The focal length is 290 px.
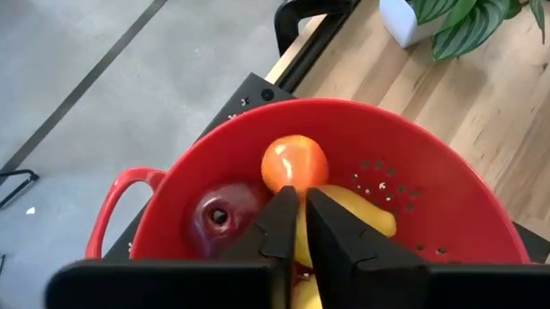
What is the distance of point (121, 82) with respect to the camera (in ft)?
4.870

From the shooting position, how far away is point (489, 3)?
0.874ft

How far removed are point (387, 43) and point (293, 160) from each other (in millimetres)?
314

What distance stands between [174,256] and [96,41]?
186.2cm

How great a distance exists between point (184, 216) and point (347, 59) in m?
0.309

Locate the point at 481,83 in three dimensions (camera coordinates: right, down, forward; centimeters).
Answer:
(24.0, -8.3, 33.7)

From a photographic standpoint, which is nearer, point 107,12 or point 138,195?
point 138,195

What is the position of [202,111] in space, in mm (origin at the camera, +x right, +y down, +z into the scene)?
(-342, -203, 1367)

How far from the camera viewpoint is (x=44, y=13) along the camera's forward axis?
68.24 inches

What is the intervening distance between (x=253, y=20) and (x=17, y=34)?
4.687 ft

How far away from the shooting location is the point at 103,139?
1.393 metres

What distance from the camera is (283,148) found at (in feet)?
0.433

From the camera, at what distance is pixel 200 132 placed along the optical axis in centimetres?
133.3

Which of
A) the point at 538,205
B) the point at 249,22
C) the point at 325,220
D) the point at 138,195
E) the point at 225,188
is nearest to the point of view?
the point at 325,220

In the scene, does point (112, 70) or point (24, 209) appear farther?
point (112, 70)

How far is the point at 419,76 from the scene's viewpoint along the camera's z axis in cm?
34.9

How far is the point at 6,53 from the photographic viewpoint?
5.465 ft
